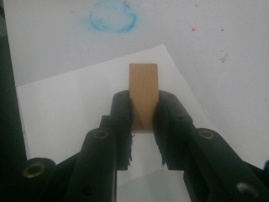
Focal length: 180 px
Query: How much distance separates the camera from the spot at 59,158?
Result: 140 mm
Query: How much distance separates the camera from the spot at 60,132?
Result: 147 mm
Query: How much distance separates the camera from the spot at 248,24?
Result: 200 mm
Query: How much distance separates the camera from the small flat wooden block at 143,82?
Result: 97 mm
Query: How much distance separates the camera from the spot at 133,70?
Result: 97 mm
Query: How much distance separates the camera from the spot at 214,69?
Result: 179 mm
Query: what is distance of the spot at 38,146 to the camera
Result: 142 mm
